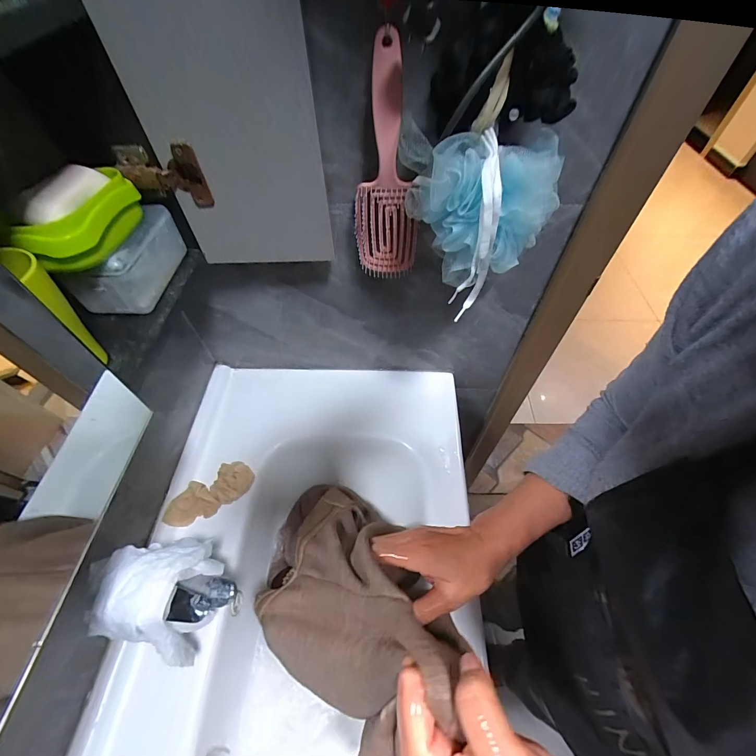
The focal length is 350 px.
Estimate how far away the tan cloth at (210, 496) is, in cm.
54.6
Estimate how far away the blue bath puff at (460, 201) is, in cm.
34.3
